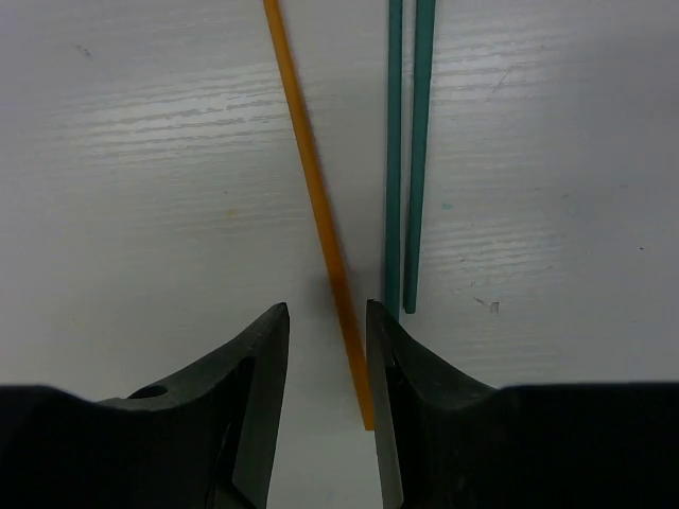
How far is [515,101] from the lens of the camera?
14.5cm

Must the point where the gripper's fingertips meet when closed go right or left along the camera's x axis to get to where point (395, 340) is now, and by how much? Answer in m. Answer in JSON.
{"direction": "right", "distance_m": 0.018}

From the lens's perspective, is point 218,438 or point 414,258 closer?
point 218,438

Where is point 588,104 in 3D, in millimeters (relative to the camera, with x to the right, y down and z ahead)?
(86, -53, 144)

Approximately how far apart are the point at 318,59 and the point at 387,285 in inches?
3.44

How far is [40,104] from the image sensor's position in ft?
0.515

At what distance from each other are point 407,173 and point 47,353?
0.597 ft

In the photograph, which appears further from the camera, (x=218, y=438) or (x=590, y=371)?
(x=590, y=371)

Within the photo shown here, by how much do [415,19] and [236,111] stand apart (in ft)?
0.230

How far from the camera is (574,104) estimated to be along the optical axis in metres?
0.144

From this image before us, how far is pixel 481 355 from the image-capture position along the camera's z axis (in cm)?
17.7

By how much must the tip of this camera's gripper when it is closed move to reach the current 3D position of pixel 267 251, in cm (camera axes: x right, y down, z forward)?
(-2.4, -2.2, 2.0)

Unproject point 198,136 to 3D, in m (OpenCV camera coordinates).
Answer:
(-0.054, -0.046, 0.157)

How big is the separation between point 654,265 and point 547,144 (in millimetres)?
65

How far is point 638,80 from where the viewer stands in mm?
141

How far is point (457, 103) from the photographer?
147 millimetres

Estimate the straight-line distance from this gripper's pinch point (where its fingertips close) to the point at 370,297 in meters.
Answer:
0.029

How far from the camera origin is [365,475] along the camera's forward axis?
0.202m

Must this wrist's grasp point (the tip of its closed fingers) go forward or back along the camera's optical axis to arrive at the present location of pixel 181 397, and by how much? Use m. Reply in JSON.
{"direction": "back", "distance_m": 0.080}

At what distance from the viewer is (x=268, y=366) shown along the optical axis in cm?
10.7

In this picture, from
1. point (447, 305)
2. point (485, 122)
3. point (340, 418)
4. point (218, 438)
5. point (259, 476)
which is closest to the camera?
point (218, 438)

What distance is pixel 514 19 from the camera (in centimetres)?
13.8

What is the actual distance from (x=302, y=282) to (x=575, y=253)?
10.8 centimetres

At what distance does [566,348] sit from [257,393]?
139 millimetres

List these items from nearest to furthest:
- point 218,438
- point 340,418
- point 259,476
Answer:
point 218,438 → point 259,476 → point 340,418

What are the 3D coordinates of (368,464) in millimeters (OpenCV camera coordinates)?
(13, 99, 200)
